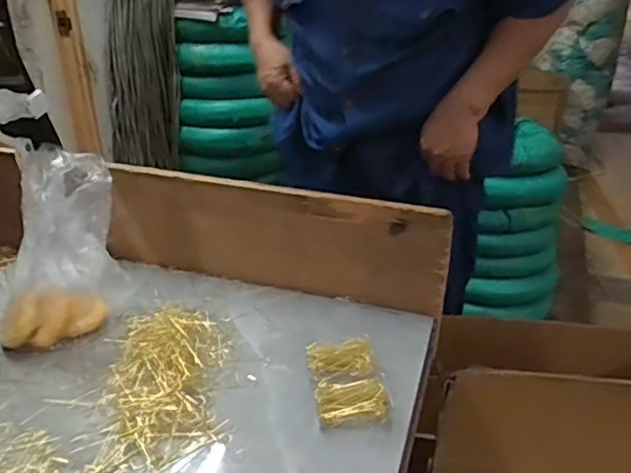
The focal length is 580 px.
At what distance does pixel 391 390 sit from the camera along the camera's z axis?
1.995 ft

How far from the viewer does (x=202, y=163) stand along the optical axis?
1.870 metres

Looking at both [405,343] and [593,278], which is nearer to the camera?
[405,343]

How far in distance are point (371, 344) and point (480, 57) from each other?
549mm

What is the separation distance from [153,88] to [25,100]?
1.127m

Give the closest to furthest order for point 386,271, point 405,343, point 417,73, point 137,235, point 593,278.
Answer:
point 405,343
point 386,271
point 137,235
point 417,73
point 593,278

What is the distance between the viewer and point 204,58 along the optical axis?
1793 mm

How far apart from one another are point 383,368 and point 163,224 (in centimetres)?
38.5

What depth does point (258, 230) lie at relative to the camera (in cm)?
78.9

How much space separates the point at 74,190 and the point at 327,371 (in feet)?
1.155

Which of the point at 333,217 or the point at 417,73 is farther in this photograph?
the point at 417,73

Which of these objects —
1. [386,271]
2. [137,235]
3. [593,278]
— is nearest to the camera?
[386,271]

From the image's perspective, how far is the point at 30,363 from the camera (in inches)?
25.86

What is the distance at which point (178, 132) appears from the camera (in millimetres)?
1833

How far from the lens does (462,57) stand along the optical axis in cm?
95.8

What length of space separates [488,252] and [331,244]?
1.038 m

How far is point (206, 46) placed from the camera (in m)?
1.774

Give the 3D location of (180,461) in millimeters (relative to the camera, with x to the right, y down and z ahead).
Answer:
(-122, 205, 532)

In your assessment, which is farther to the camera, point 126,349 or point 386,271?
point 386,271

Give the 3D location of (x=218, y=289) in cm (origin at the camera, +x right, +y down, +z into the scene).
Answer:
(-13.2, 7.2, 79.1)

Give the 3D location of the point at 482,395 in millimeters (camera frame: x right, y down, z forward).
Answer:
(221, 211, 779)

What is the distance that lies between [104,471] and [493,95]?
811mm

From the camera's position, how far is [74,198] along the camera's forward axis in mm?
658
